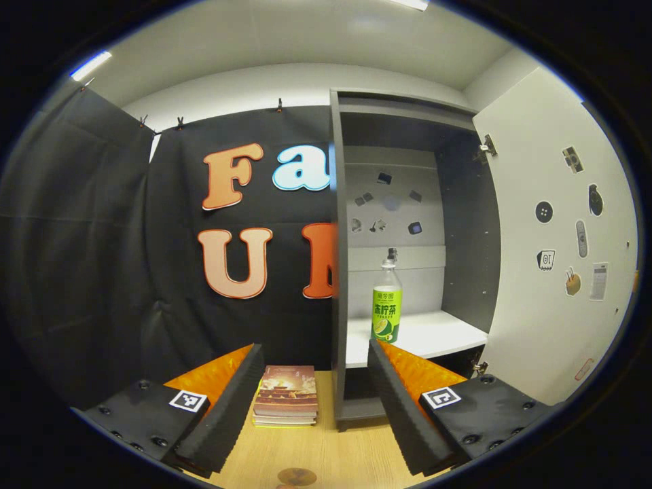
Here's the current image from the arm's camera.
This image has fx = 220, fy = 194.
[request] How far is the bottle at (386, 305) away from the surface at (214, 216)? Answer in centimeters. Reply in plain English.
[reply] The real-world distance between the bottle at (386, 305) and the surface at (214, 216) is approximately 74 cm.
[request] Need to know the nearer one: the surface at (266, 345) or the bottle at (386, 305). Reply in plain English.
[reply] Of the surface at (266, 345) and the bottle at (386, 305), the lower depth value goes to the bottle at (386, 305).
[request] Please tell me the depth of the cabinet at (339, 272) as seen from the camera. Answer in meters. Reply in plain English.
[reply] The cabinet at (339, 272) sits 0.35 m from the camera.
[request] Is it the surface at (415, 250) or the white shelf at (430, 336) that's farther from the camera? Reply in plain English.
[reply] Depth comparison of the surface at (415, 250) and the white shelf at (430, 336): the farther is the surface at (415, 250).
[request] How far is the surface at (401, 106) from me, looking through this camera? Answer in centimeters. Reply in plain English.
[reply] Relative to the camera, the surface at (401, 106) sits at a depth of 38 cm.
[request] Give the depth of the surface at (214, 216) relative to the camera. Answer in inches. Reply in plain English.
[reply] Relative to the camera, the surface at (214, 216) sits at a depth of 31 in.
